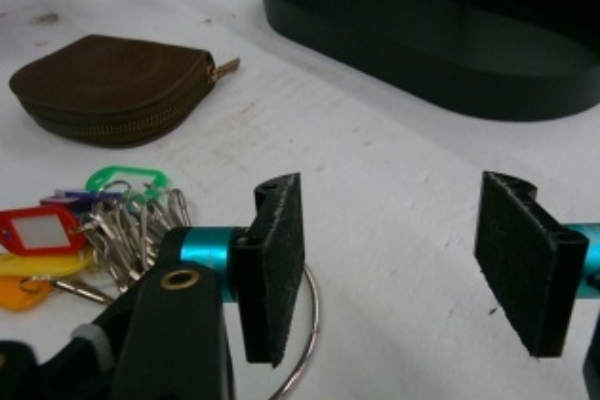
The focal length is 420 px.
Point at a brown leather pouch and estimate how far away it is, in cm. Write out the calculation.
Position in the image: (113, 90)
Opposite edges: (12, 79), (197, 102)
Span in pixels = sqrt((197 - 12)**2 + (102 - 79)**2) = 186 px
Physical span ~ 11.0 cm
Depth = focal length * physical span / span in pixels = 420 * 11.0 / 186 = 24.8 cm
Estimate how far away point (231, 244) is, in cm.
8.3
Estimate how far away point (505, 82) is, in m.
0.221
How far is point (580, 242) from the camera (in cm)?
7.5
